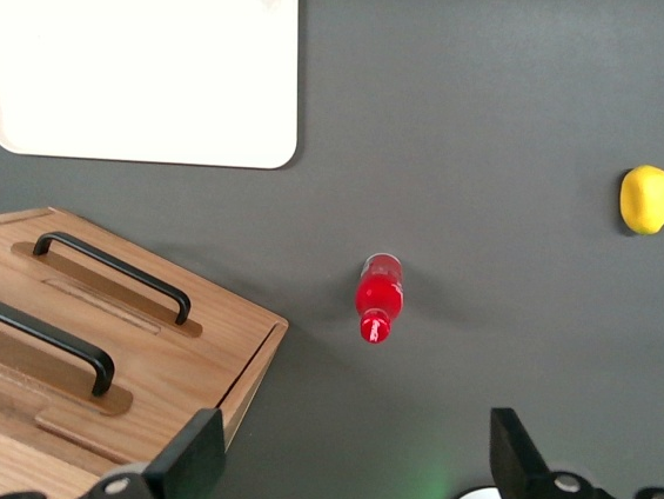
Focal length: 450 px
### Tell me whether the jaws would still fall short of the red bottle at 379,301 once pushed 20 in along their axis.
No.

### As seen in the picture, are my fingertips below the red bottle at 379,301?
Yes.

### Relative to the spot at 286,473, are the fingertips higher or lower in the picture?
Higher.

